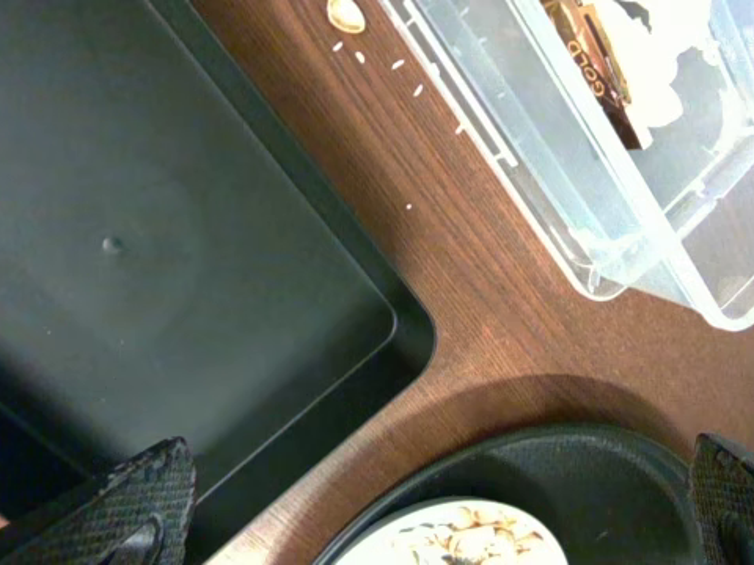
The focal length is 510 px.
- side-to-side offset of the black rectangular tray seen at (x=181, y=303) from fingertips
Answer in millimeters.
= left: 129
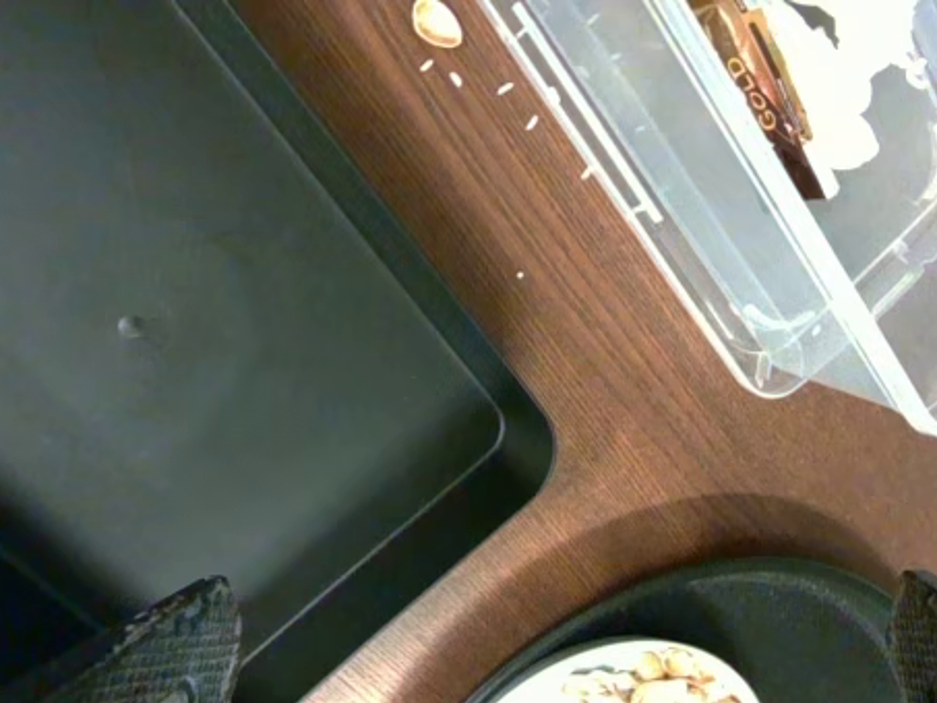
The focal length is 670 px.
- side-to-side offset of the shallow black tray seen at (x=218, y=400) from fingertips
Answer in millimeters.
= left: 131
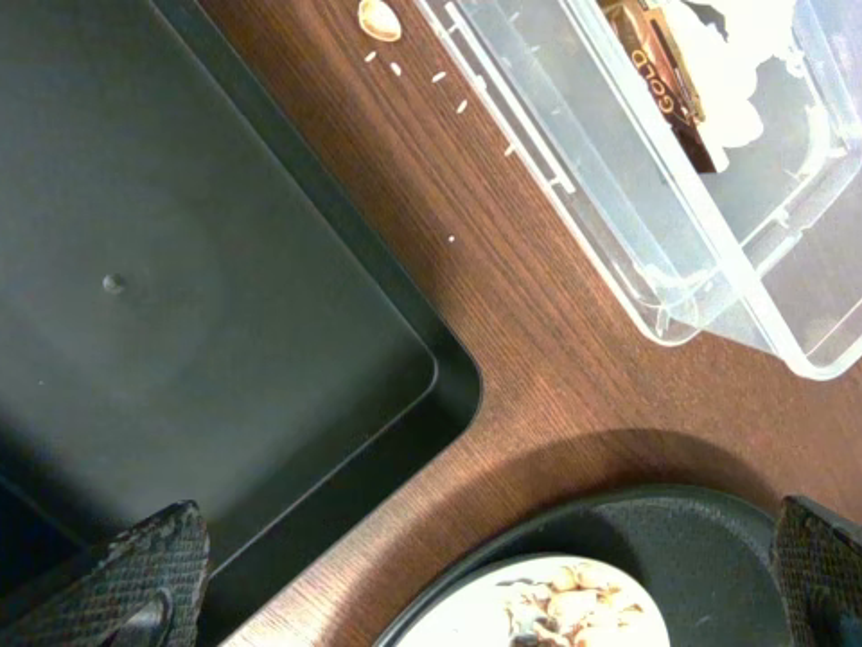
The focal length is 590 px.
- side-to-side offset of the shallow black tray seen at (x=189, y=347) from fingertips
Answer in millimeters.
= left: 131
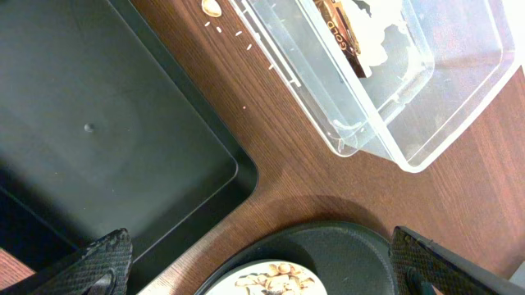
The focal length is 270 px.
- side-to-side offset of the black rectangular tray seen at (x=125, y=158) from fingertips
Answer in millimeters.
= left: 129
